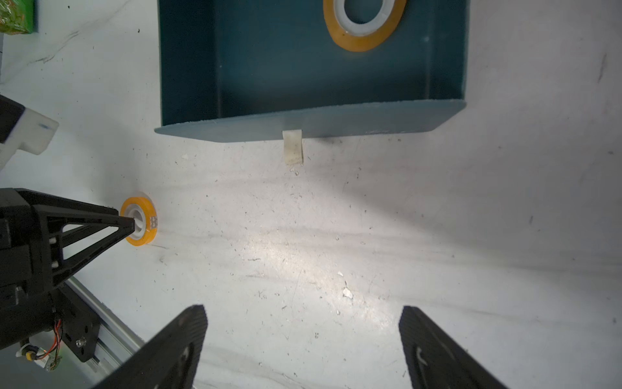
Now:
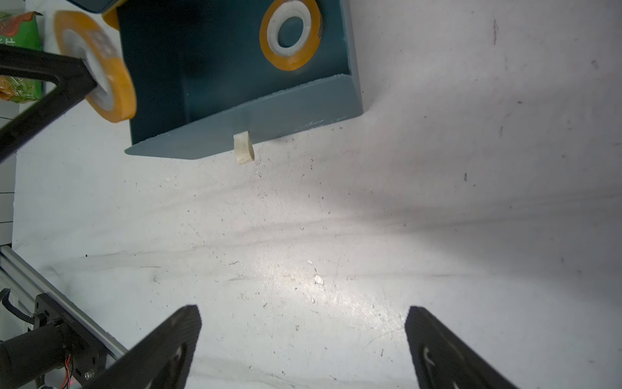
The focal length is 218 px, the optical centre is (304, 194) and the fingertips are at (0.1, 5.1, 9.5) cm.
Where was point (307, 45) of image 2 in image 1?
[381, 30]
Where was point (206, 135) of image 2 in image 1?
[250, 127]
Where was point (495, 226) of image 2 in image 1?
[551, 276]
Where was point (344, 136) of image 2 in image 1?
[401, 150]
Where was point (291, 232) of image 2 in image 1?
[323, 240]
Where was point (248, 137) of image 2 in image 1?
[301, 136]
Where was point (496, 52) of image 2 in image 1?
[598, 91]
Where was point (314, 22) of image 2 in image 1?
[396, 7]
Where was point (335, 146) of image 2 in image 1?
[389, 159]
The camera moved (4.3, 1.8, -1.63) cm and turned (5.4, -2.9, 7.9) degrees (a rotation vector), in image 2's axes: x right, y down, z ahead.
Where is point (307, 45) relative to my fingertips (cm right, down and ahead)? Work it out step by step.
Same point in image 1: (381, 30)
Lens distortion: small
Corrected for the turn = (381, 30) rotated by (-5.4, 2.9, -7.9) degrees = (367, 49)
Parallax in x = 367 - 307 = 60 px
Pixels from centre = 367 - 304 = 63 px
Depth = (focal length * move right - pixels from centre * move ahead) / parallax = (218 * 4.3 - 63 * (-1.63)) / 60 = (937.4 - (-102.69)) / 60 = 1040.09 / 60 = 17.3 cm
Right of the camera: about 0.3 cm
Down from the camera: about -11.0 cm
Offset = (right, down, depth) - fingertips = (0.3, -11.0, 17.3) - (0.1, 5.1, 9.5) = (0.2, -16.1, 7.8) cm
Is that point where the fingertips would close? no
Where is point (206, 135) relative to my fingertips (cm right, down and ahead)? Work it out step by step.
Same point in image 1: (250, 127)
Lens distortion: small
Corrected for the turn = (250, 127) rotated by (-5.4, 2.9, -7.9) degrees = (256, 156)
Parallax in x = 256 - 206 = 50 px
Pixels from centre = 256 - 304 = -48 px
Depth = (focal length * move right - pixels from centre * move ahead) / parallax = (218 * 4.3 - (-48) * (-1.63)) / 50 = (937.4 - 78.24) / 50 = 859.16 / 50 = 17.2 cm
Right of the camera: about -7.7 cm
Down from the camera: about -4.4 cm
Offset = (right, down, depth) - fingertips = (-7.7, -4.4, 17.2) - (0.1, 5.1, 9.5) = (-7.8, -9.5, 7.7) cm
Is that point where the fingertips would close? no
